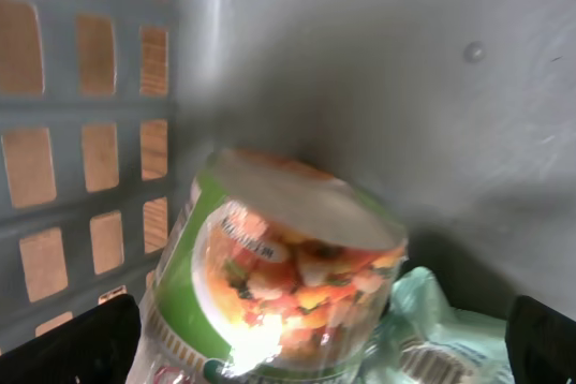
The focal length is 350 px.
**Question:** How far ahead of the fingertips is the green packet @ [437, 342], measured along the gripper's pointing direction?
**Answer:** 12 millimeters

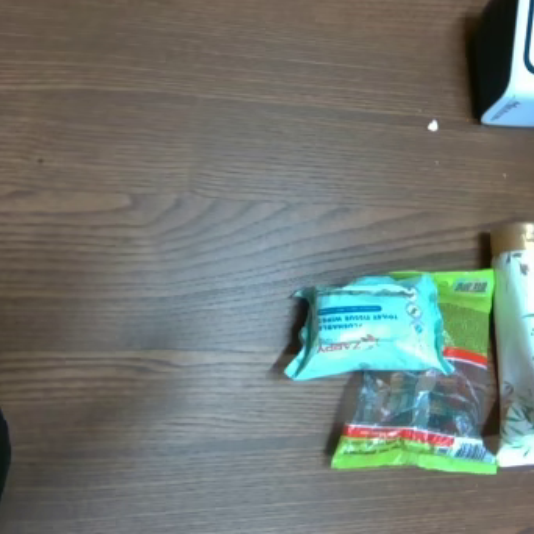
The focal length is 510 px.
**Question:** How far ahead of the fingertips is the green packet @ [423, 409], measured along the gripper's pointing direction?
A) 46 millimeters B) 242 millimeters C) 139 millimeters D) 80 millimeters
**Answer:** B)

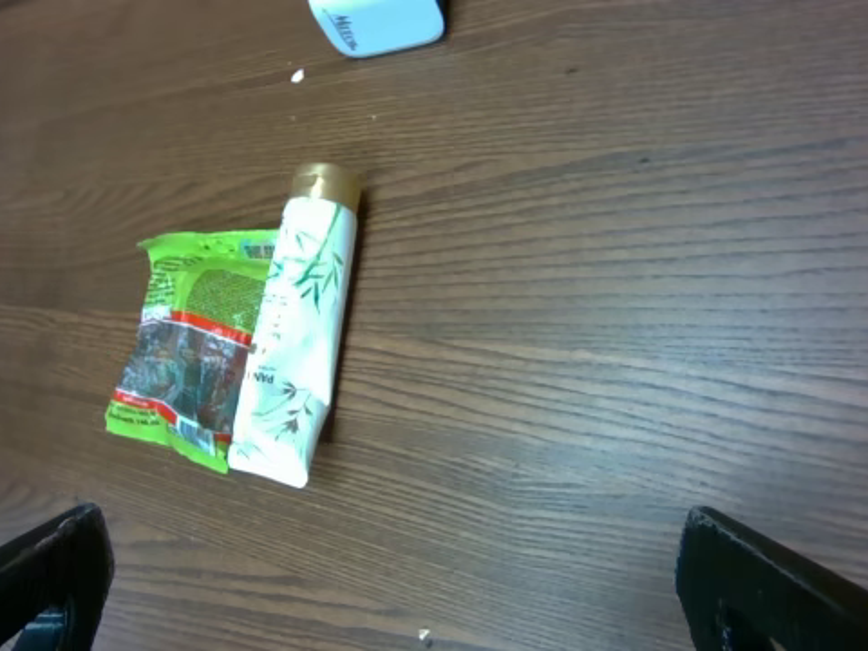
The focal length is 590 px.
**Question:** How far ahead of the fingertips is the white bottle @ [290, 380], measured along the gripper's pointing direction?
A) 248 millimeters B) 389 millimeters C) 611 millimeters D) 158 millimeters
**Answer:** A)

